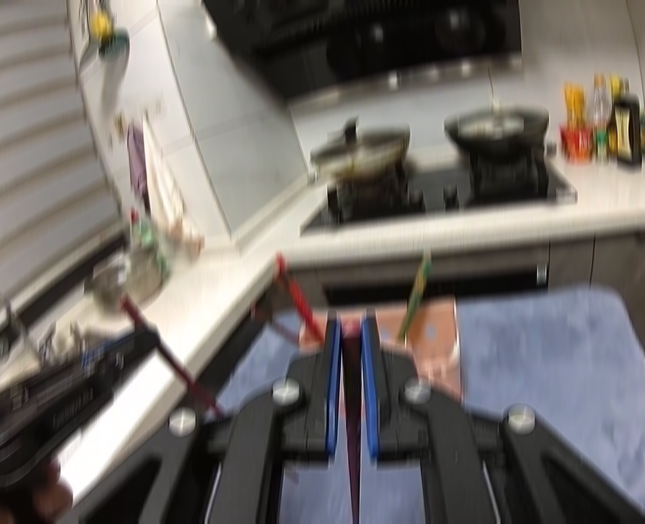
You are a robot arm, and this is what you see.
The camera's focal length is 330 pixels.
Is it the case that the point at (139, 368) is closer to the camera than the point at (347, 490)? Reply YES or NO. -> NO
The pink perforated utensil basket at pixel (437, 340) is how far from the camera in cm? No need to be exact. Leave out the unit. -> 40
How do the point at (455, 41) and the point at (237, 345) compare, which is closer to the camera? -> point at (237, 345)
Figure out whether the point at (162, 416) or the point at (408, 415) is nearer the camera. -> point at (408, 415)
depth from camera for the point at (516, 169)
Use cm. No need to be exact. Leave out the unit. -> 82
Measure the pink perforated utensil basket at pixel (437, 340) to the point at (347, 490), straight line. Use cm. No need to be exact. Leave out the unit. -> 23
